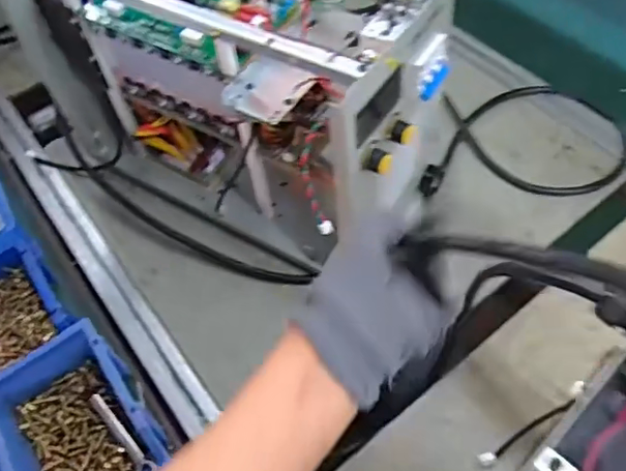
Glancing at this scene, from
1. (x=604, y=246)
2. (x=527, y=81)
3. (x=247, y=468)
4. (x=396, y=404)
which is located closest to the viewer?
(x=247, y=468)

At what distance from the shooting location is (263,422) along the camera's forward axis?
324 millimetres

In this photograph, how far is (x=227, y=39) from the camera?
22.10 inches

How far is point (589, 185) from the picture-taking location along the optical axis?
771mm

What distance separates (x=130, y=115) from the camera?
0.797 meters

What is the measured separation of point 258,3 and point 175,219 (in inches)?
12.53

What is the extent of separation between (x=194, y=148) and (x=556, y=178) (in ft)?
1.598

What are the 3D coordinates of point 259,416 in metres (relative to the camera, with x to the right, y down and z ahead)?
(-0.028, 0.094, 0.324)

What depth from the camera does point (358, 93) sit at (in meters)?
0.492

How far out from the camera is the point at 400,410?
0.637 metres

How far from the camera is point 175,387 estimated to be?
691mm

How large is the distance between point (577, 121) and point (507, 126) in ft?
0.334

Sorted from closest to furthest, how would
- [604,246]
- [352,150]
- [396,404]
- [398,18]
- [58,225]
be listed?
[352,150] → [398,18] → [396,404] → [604,246] → [58,225]

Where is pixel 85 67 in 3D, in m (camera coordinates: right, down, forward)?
(-0.276, -0.204, 0.739)

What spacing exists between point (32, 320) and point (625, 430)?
587 mm

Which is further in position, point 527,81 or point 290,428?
point 527,81

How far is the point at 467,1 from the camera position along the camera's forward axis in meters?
1.000

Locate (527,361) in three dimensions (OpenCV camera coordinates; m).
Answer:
(0.232, 0.136, 0.659)

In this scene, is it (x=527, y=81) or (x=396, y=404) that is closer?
(x=396, y=404)

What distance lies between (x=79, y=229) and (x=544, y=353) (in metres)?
0.602

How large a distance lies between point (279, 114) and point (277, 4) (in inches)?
5.19

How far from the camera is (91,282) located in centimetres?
77.6

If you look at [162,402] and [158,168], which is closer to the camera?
[162,402]
